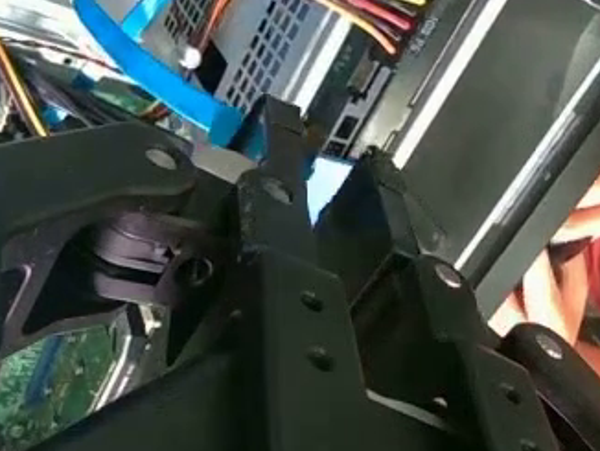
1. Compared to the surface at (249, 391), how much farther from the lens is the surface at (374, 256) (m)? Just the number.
0.051
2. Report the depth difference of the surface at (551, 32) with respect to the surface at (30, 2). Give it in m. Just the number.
-0.057
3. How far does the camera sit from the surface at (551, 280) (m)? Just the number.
0.488
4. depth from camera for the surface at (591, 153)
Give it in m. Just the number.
0.239
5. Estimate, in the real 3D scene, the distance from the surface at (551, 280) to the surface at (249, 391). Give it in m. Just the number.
0.443
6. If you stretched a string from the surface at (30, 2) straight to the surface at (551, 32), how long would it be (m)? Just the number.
0.214
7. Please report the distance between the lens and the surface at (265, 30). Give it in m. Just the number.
0.239
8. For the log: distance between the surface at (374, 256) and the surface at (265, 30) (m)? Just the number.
0.132
